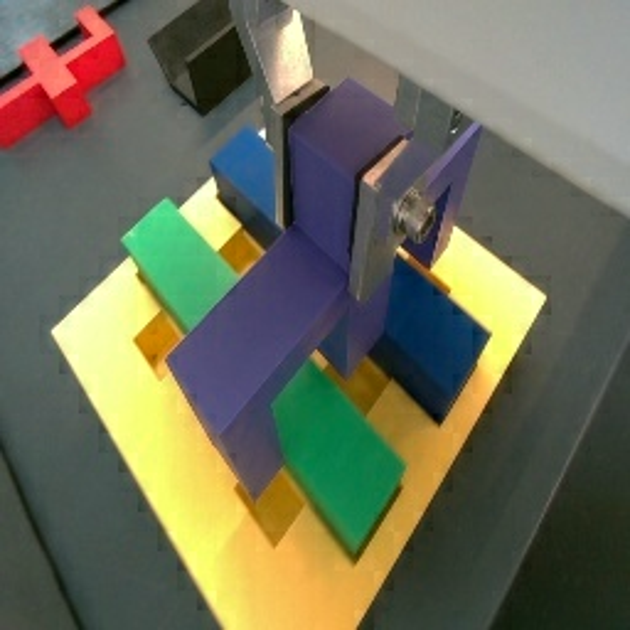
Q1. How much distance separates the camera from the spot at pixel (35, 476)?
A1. The camera sees the spot at pixel (35, 476) at a depth of 27.4 cm.

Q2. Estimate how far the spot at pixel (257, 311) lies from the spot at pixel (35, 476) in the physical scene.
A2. The straight-line distance between the spot at pixel (35, 476) and the spot at pixel (257, 311) is 24.1 cm.

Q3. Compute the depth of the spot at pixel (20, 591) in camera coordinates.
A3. The z-distance from the camera to the spot at pixel (20, 591) is 22.4 cm.

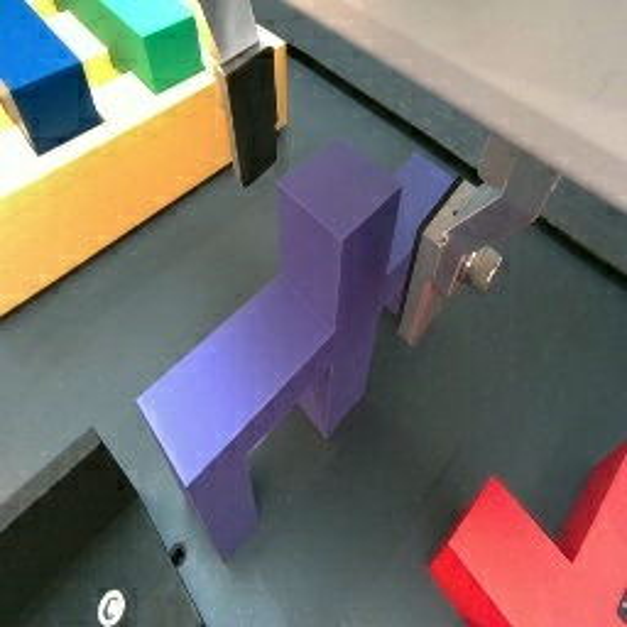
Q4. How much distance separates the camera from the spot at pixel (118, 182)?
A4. The camera sees the spot at pixel (118, 182) at a depth of 23.3 cm.

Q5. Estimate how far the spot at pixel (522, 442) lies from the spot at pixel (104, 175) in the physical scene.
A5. The straight-line distance between the spot at pixel (104, 175) and the spot at pixel (522, 442) is 25.6 cm.

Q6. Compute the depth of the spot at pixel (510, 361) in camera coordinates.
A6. The z-distance from the camera to the spot at pixel (510, 361) is 21.5 cm.

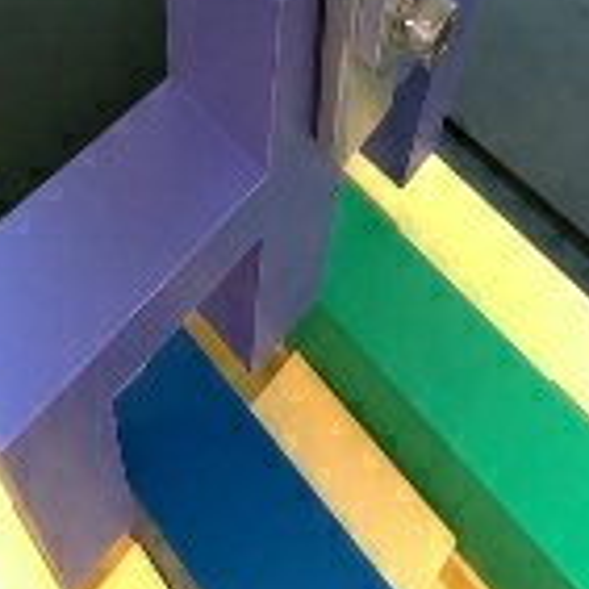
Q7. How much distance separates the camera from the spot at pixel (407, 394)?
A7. The camera sees the spot at pixel (407, 394) at a depth of 20.4 cm.

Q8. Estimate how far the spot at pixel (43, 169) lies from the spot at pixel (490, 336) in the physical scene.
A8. The straight-line distance between the spot at pixel (490, 336) and the spot at pixel (43, 169) is 21.0 cm.

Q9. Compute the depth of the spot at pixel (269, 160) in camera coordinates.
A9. The z-distance from the camera to the spot at pixel (269, 160) is 12.4 cm.

